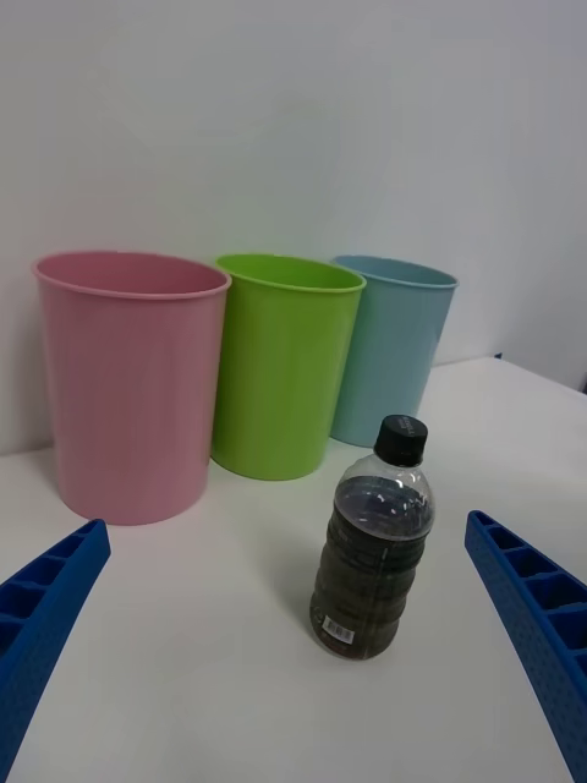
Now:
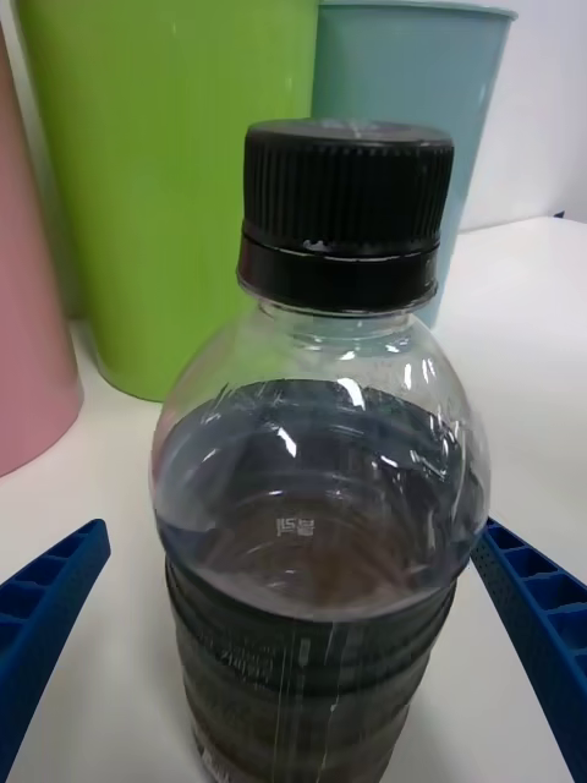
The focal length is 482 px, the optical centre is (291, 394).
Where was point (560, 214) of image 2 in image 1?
[499, 355]
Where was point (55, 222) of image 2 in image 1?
hidden
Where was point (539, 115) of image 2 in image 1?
[482, 295]
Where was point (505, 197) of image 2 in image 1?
[460, 344]
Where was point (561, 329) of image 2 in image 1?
[491, 446]
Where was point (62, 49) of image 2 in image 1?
[250, 313]
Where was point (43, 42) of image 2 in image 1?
[240, 309]
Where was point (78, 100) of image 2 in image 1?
[251, 332]
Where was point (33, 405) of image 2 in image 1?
[199, 479]
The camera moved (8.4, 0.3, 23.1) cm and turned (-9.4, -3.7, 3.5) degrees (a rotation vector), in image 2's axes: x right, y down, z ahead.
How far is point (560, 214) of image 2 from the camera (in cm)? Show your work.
Match in image 1: (499, 355)
Lens distortion: small
With the camera's turn undone = (499, 355) rotated by (9.4, 3.7, -3.5) degrees = (539, 256)
Parallax in y = 256 - 214 = 42 px
Pixels from centre = 256 - 394 = -138 px
Depth = (focal length * move down - pixels from centre * move ahead) / parallax = (482 * 0.3 - (-138) * 23.1) / 42 = (144.6 - (-3187.8)) / 42 = 3332.4 / 42 = 79.3 cm
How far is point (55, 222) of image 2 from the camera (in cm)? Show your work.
Match in image 1: hidden, so can't triangulate
Estimated depth: about 34.6 cm
